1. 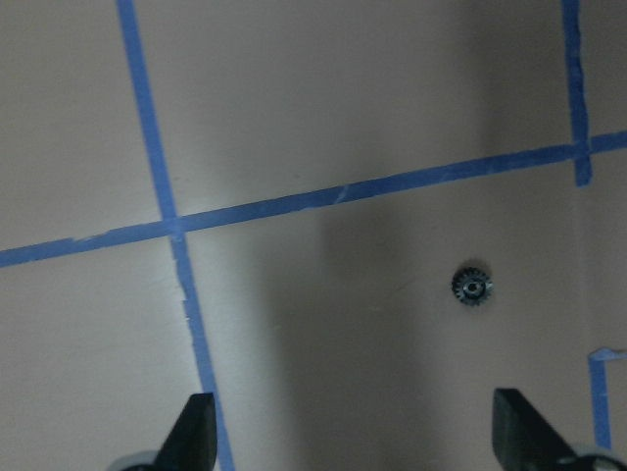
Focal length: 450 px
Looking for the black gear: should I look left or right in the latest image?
right

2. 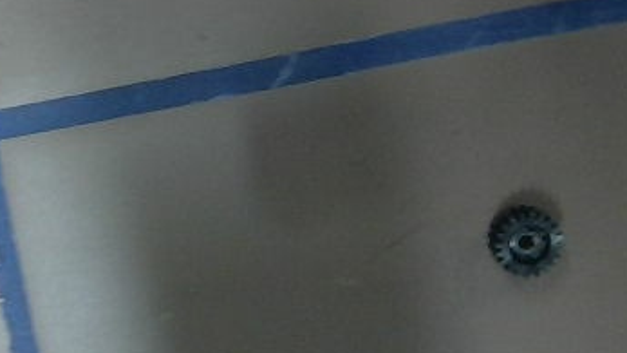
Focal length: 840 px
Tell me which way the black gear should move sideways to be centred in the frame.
left

